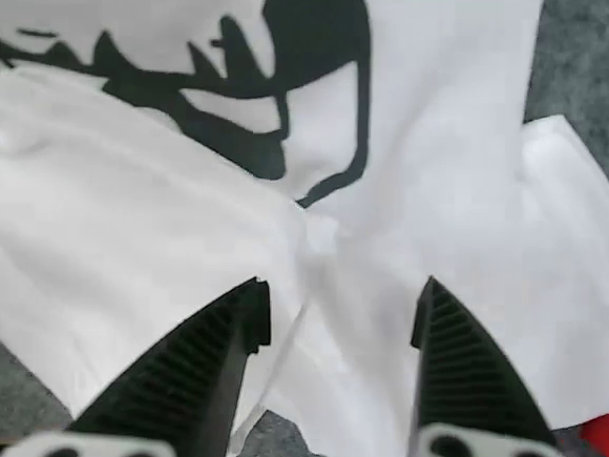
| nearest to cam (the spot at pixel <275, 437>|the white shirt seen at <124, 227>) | the white shirt seen at <124, 227> |
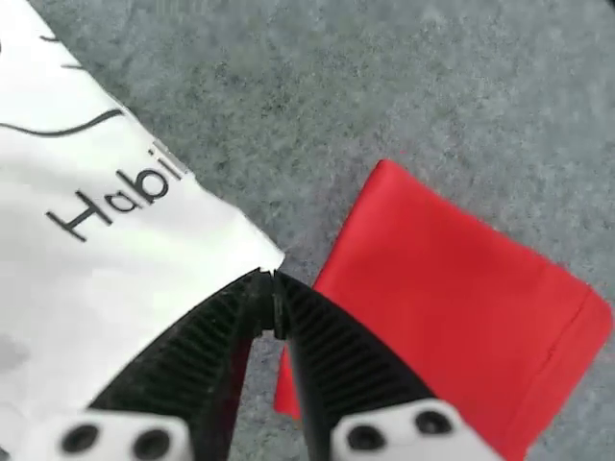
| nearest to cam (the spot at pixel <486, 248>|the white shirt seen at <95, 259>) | the white shirt seen at <95, 259> |
